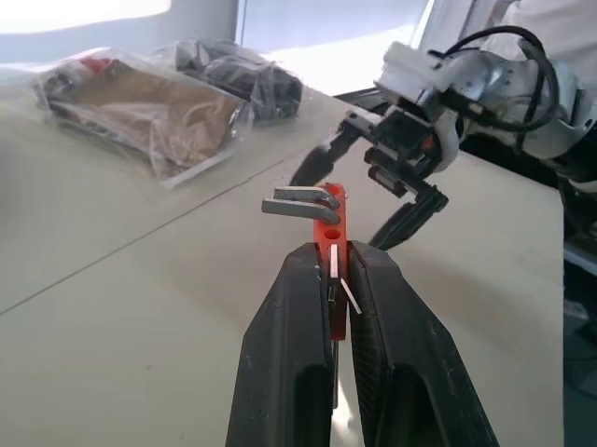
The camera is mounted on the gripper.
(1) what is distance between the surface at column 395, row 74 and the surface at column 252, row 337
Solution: My estimate is 22.6 centimeters.
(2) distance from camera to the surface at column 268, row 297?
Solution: Approximately 7.4 centimeters.
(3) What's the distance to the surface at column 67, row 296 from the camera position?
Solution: I'd say 27.6 centimeters.
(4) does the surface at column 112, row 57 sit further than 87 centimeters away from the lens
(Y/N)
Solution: N
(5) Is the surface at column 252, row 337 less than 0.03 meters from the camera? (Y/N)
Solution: N
